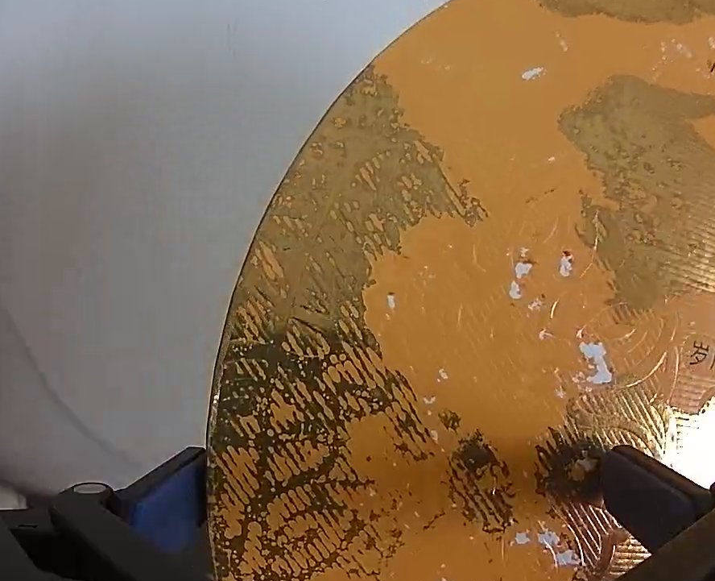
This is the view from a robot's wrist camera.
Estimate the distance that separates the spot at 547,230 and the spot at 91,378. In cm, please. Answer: 42.5 cm
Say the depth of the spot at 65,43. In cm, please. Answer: 38.5 cm
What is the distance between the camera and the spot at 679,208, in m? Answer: 0.142 m
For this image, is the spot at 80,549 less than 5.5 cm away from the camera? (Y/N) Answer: N
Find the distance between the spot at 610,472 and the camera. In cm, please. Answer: 12.7 cm
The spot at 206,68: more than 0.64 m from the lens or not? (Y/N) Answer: N
